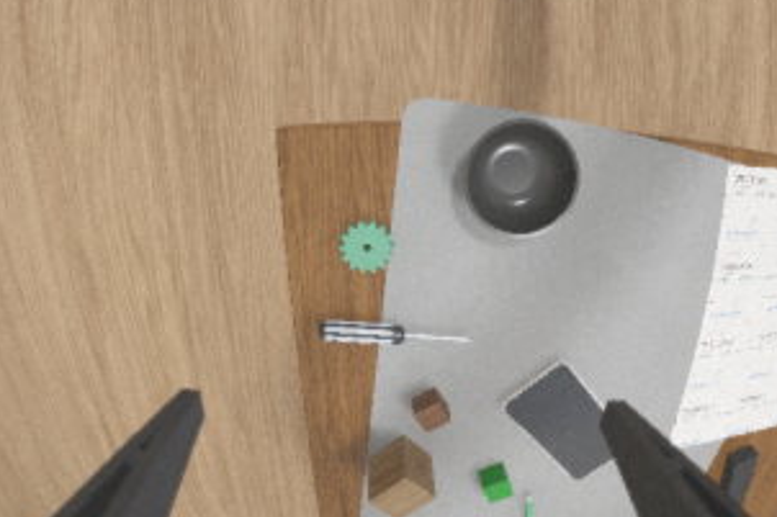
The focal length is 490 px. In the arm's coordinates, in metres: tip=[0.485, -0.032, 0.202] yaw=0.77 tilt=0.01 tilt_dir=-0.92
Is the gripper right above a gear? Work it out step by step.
Gear: at (366, 237)
Where the gripper would land: (387, 181)
Error right in the picture: about -0.013 m
Error up in the picture: about -0.039 m
Picture right, in the arm's axes = (cos(yaw), sin(yaw)) = (cos(0.77), sin(0.77)) = (0.718, 0.696)
Picture up, in the arm's axes = (-sin(yaw), cos(yaw)) = (-0.696, 0.718)
Move = error right * picture right + error up * picture up = -0.013 * (0.718, 0.696) + (-0.039) * (-0.696, 0.718) = (0.018, -0.037) m
New position = tip + move = (0.485, -0.032) + (0.018, -0.037) = (0.503, -0.069) m
Length of the move = sqrt(0.018^2 + (-0.037)^2) = 0.041 m
Lined up (within 0.02 m)? 0.041 >= 0.02, so no
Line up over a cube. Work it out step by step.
Cube: at (495, 482)
Where the gripper would land: (387, 181)
Error right in the picture: about 0.112 m
Error up in the picture: about -0.261 m
Picture right, in the arm's axes = (cos(yaw), sin(yaw)) = (cos(0.77), sin(0.77)) = (0.718, 0.696)
Picture up, in the arm's axes = (-sin(yaw), cos(yaw)) = (-0.696, 0.718)
Move = error right * picture right + error up * picture up = 0.112 * (0.718, 0.696) + (-0.261) * (-0.696, 0.718) = (0.262, -0.109) m
New position = tip + move = (0.485, -0.032) + (0.262, -0.109) = (0.747, -0.141) m
Length of the move = sqrt(0.262^2 + (-0.109)^2) = 0.284 m
Already lined up (within 0.02 m)? 0.284 >= 0.02, so no
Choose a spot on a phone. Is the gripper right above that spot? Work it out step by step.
Phone: at (562, 417)
Where the gripper would land: (387, 181)
Error right in the picture: about 0.166 m
Error up in the picture: about -0.196 m
Picture right, in the arm's axes = (cos(yaw), sin(yaw)) = (cos(0.77), sin(0.77)) = (0.718, 0.696)
Picture up, in the arm's axes = (-sin(yaw), cos(yaw)) = (-0.696, 0.718)
Move = error right * picture right + error up * picture up = 0.166 * (0.718, 0.696) + (-0.196) * (-0.696, 0.718) = (0.256, -0.025) m
New position = tip + move = (0.485, -0.032) + (0.256, -0.025) = (0.741, -0.057) m
Length of the move = sqrt(0.256^2 + (-0.025)^2) = 0.257 m
Lined up (within 0.02 m)? 0.257 >= 0.02, so no
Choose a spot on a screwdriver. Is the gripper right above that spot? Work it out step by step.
Screwdriver: at (371, 333)
Where the gripper would land: (387, 181)
Error right in the picture: about -0.007 m
Error up in the picture: about -0.110 m
Picture right, in the arm's axes = (cos(yaw), sin(yaw)) = (cos(0.77), sin(0.77)) = (0.718, 0.696)
Picture up, in the arm's axes = (-sin(yaw), cos(yaw)) = (-0.696, 0.718)
Move = error right * picture right + error up * picture up = -0.007 * (0.718, 0.696) + (-0.110) * (-0.696, 0.718) = (0.072, -0.084) m
New position = tip + move = (0.485, -0.032) + (0.072, -0.084) = (0.557, -0.116) m
Length of the move = sqrt(0.072^2 + (-0.084)^2) = 0.111 m
Lined up (within 0.02 m)? 0.111 >= 0.02, so no
